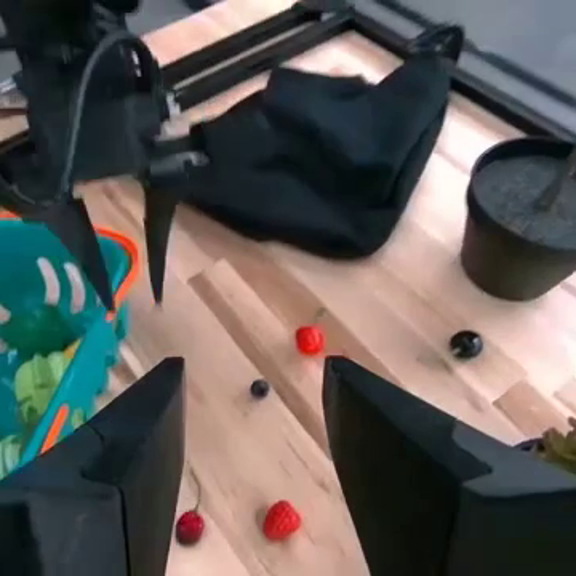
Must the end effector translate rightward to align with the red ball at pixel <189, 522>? no
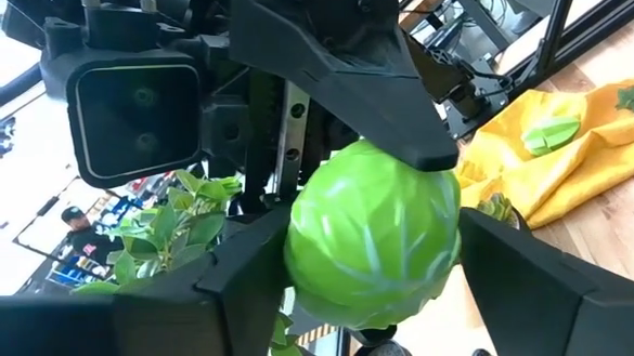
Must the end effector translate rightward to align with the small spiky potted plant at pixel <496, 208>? yes
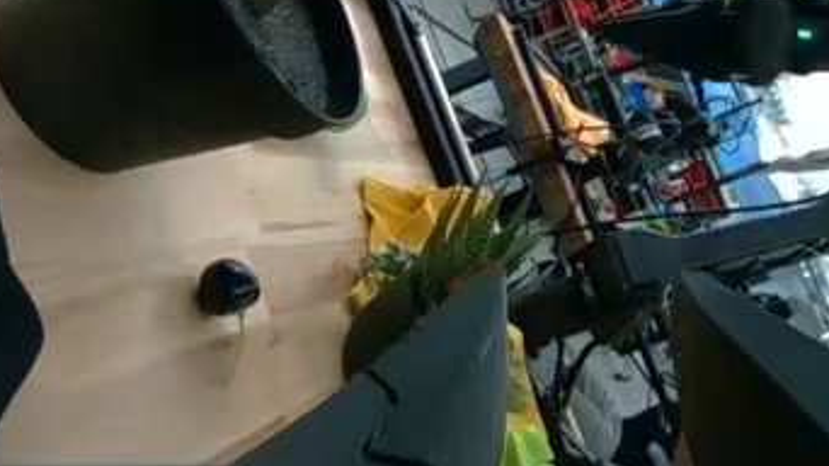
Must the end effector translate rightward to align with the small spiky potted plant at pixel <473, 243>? no
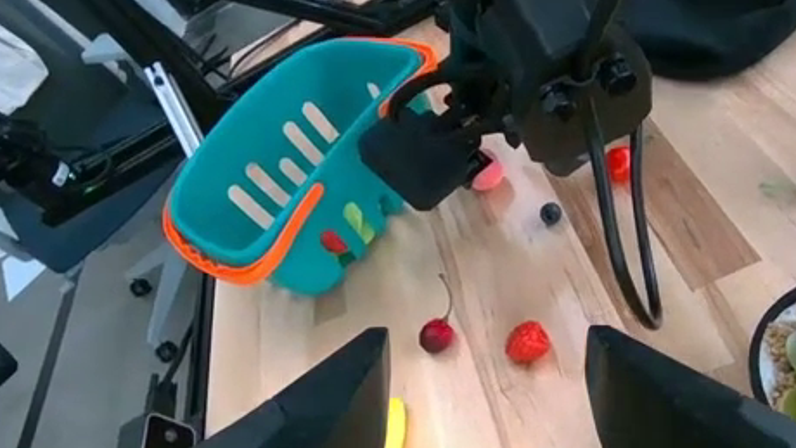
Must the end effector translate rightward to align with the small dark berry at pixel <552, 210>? yes
